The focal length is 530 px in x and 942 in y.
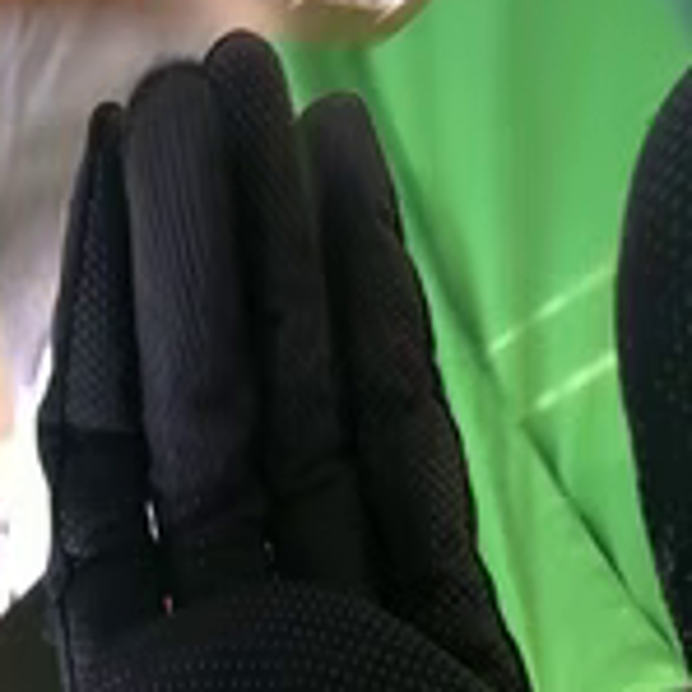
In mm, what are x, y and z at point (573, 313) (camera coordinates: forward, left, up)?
(1341, -547, 45)

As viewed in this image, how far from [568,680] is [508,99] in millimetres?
865

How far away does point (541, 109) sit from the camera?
1.34 metres

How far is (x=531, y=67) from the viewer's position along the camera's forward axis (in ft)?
4.38

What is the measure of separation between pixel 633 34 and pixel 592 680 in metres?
0.90

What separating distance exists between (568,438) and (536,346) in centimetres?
15.1

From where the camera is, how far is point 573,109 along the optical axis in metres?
1.31

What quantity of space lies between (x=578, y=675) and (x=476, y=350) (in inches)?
21.45

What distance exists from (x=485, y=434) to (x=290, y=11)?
121.8cm

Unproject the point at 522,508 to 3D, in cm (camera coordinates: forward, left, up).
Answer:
(139.0, -44.3, -23.3)

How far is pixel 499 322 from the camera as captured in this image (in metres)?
1.40

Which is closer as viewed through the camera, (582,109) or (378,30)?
(378,30)

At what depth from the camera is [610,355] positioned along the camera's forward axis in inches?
52.25

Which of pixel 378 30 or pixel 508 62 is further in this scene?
pixel 508 62

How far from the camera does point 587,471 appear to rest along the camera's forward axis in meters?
1.37

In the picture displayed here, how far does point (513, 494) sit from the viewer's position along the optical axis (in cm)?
139.2

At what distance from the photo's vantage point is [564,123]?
131.8cm

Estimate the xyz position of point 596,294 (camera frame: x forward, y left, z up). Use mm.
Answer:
(1323, -593, 69)

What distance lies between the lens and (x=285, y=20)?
0.32 meters

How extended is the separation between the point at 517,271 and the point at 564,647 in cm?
56.6
